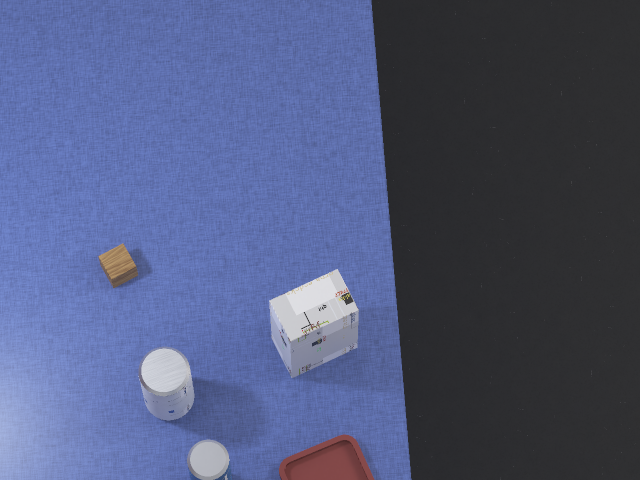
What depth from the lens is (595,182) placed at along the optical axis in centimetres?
422.9

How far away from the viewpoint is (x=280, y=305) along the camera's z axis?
3.266m

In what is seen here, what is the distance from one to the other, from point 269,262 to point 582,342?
84.8 cm

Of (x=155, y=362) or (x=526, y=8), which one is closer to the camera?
(x=155, y=362)

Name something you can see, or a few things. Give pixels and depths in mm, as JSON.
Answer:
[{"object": "cube", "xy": [118, 265], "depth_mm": 3416}]

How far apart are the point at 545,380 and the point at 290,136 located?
2.644 ft

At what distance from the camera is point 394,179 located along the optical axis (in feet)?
13.883

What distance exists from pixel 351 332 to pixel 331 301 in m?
0.087

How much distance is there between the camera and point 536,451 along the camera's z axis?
4.074 metres

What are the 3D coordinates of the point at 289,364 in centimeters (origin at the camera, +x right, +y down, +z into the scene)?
(-4.0, 16.3, 335.9)

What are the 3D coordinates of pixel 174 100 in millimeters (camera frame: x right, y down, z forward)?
(-200, -192, 3537)

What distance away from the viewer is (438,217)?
4209 mm

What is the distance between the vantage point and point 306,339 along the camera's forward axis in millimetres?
3274

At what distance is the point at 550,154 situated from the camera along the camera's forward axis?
424.6 cm

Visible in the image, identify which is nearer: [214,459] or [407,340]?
[214,459]

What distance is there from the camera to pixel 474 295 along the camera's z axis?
416.3 cm

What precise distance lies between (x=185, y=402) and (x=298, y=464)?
0.556 ft

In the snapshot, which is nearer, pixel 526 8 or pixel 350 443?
pixel 350 443
